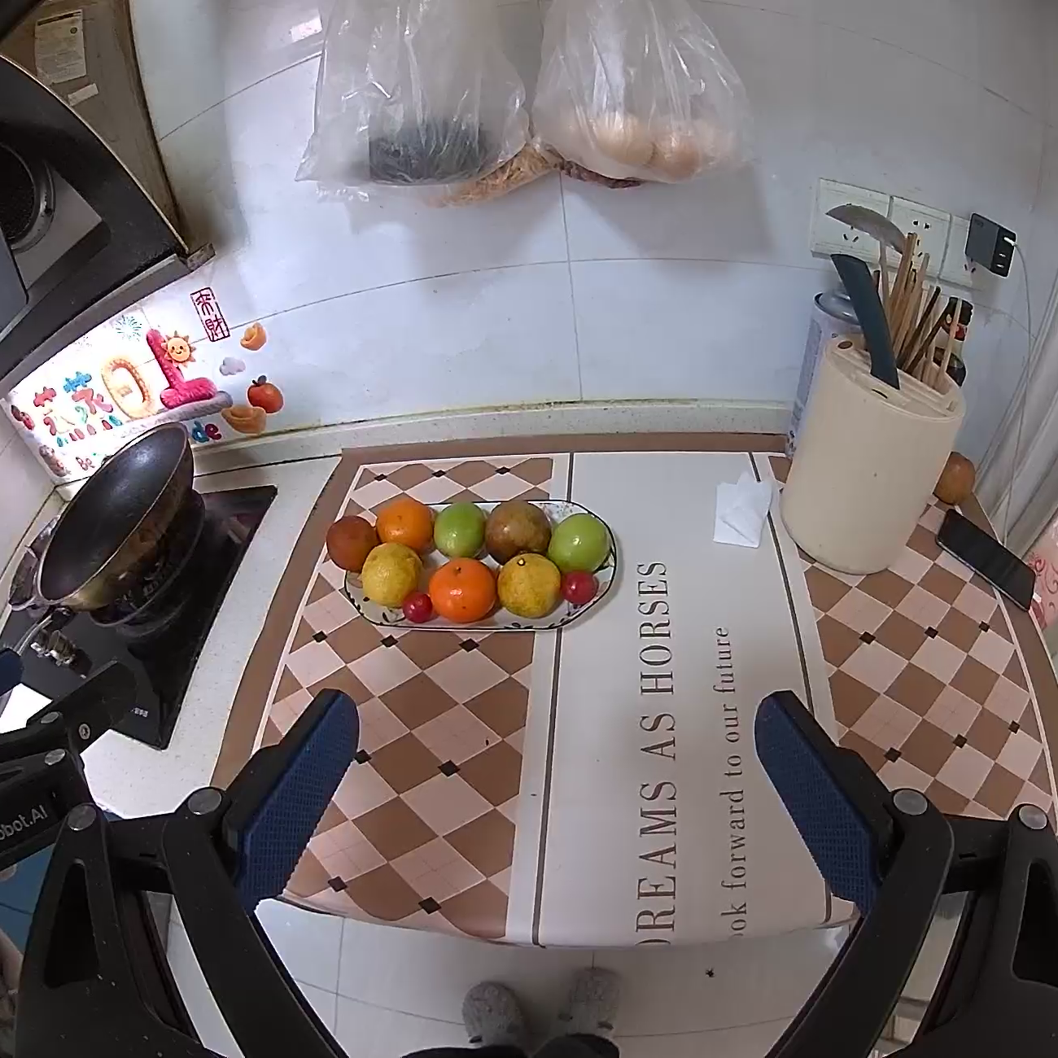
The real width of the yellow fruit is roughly 0.06 m.
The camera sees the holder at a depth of 0.38 m.
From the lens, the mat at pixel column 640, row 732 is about 0.39 m away.
